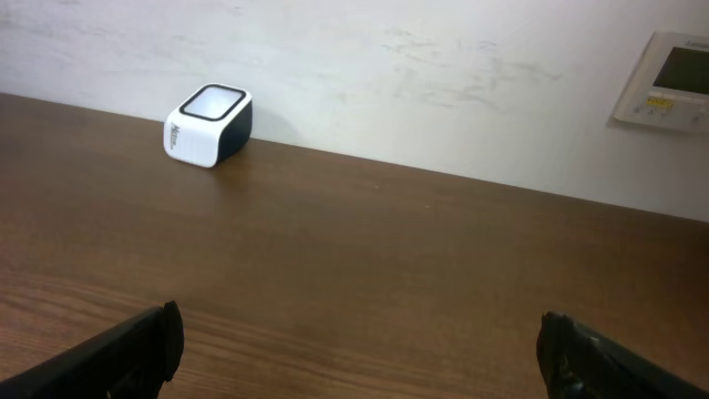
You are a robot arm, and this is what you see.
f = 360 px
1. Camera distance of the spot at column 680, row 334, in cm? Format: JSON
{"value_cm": 35.8}
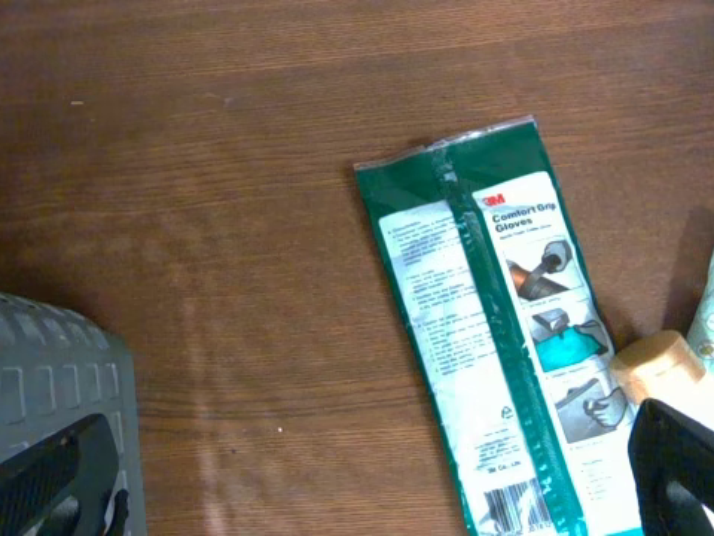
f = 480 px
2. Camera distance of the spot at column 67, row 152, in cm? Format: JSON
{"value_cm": 39.2}
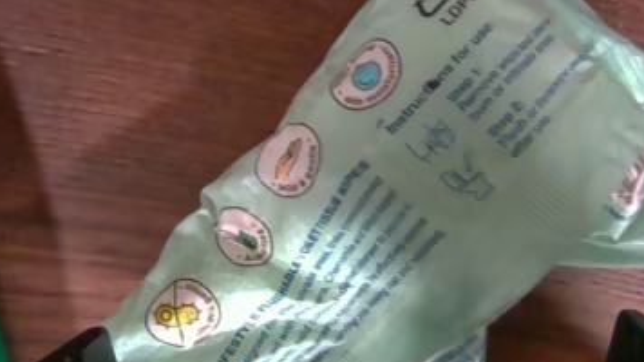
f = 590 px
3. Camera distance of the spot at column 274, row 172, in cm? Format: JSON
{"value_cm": 9.3}
